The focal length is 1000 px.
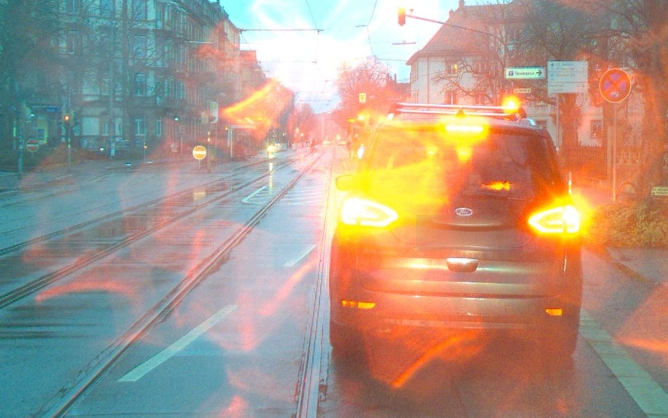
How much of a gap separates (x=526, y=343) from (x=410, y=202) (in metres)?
1.19

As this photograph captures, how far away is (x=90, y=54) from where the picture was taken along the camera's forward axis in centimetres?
6455

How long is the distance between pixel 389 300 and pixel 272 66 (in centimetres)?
4295

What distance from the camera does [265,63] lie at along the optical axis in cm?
4890

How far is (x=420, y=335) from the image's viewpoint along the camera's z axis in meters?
6.59

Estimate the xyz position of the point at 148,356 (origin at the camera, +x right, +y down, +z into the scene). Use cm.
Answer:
(-134, 102, 752)

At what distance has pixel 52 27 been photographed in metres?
64.9

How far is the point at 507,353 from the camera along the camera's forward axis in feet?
22.1

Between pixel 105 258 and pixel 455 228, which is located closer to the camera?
pixel 455 228

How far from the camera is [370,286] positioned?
6751 mm

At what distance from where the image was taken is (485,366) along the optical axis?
21.8 feet

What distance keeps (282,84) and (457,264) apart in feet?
140

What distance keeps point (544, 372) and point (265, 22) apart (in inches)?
1716

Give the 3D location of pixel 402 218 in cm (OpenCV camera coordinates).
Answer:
(46, 6, 676)

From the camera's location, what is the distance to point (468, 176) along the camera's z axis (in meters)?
6.66

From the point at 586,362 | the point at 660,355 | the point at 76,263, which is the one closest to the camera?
the point at 586,362

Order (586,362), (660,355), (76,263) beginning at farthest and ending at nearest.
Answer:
(76,263) > (660,355) > (586,362)

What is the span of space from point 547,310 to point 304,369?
1644 mm

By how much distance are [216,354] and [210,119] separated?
42127 millimetres

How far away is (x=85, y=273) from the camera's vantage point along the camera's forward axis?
12.3 meters

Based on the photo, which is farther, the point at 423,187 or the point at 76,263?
the point at 76,263

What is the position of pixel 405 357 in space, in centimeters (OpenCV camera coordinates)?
(47, 93, 665)

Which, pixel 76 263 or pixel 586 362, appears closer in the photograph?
pixel 586 362
